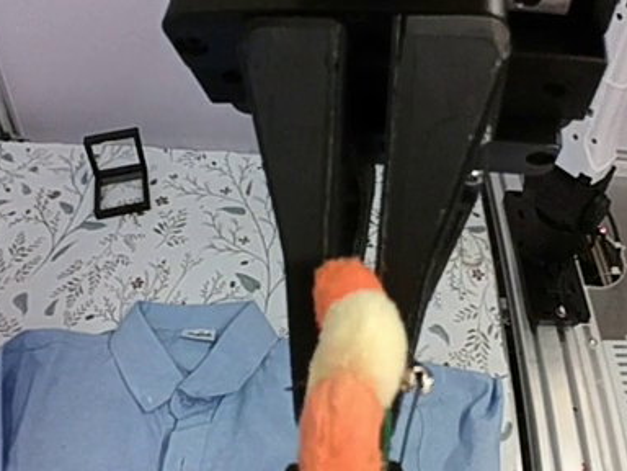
- The spot at x=324, y=255 — depth, in mm?
- 98 mm
- The spot at x=506, y=373 — depth, in mm?
- 500 mm
- The brooch @ x=353, y=429 — depth, in mm?
- 65 mm
- The spot at x=422, y=448 — depth, in mm?
- 432 mm
- The spot at x=539, y=301 — depth, in mm?
- 545 mm
